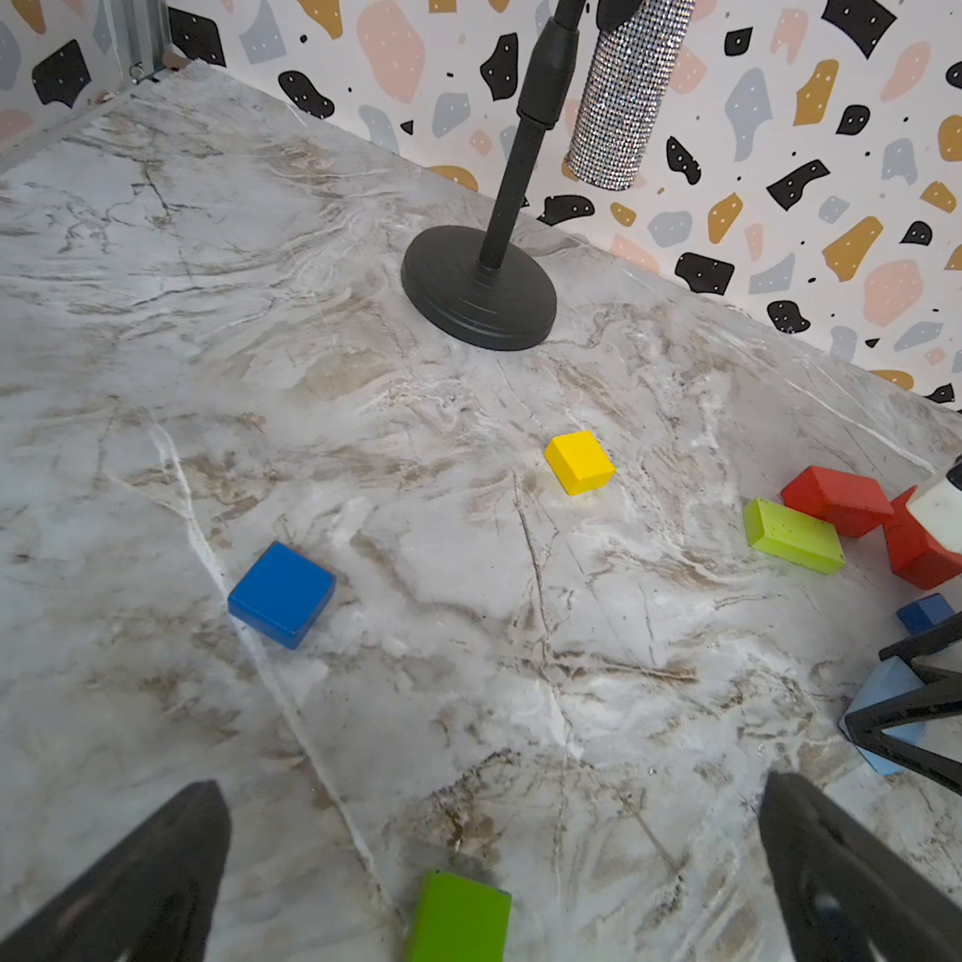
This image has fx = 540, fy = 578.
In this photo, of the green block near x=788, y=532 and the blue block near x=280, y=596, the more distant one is the green block.
